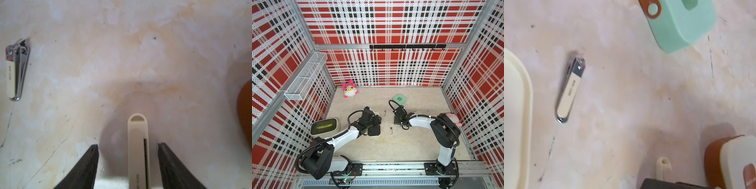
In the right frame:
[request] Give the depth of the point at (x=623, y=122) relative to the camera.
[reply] 0.253 m.
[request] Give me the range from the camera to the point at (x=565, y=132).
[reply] 0.199 m.
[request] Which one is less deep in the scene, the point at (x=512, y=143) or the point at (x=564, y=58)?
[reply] The point at (x=512, y=143).
